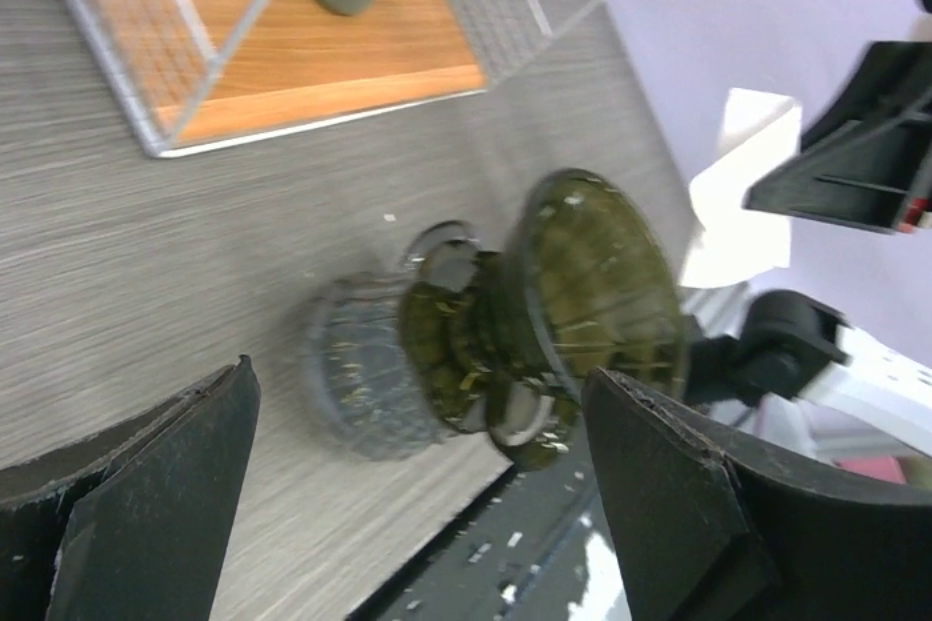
- What advance is still needed to bring the fingertips level with the dark green dripper at 491,324? Use centimetres.
- The dark green dripper at 491,324 is 5.1 cm ahead.
- The dark green dripper at 491,324 sideways from the fingers: how far? Use centimetres.
- Close to 2.5 cm right.
